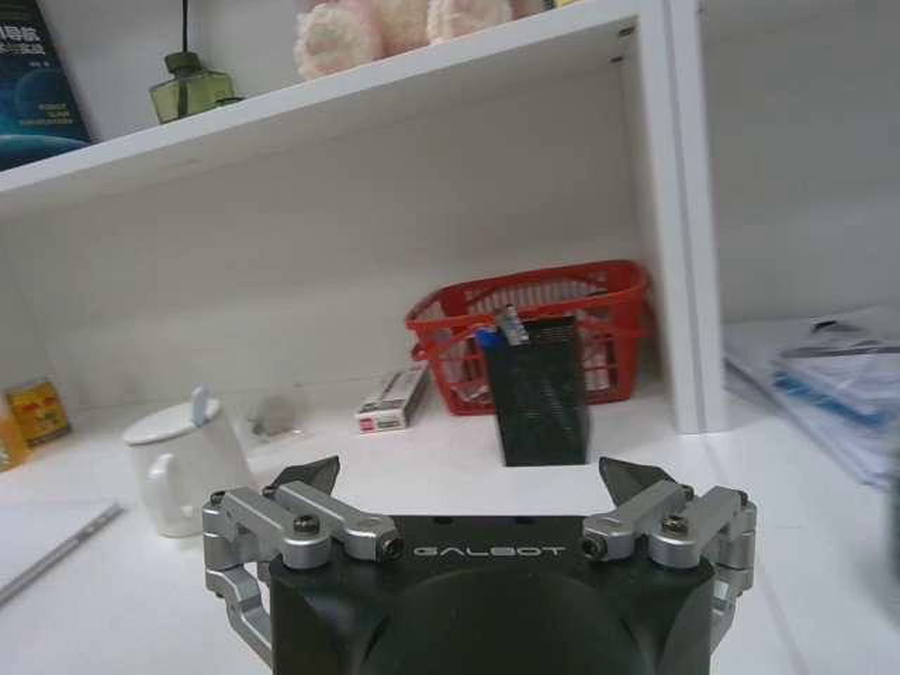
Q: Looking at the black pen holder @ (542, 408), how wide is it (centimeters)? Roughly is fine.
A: Approximately 7 centimeters.
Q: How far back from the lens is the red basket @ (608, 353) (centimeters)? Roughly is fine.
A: Approximately 52 centimeters.
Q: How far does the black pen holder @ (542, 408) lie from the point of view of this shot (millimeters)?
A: Approximately 440 millimeters.
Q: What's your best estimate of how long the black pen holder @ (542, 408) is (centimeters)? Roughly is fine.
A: Approximately 13 centimeters.
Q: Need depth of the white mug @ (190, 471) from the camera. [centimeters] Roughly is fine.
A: Approximately 45 centimeters.
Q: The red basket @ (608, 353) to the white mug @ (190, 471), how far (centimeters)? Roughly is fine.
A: Approximately 38 centimeters.
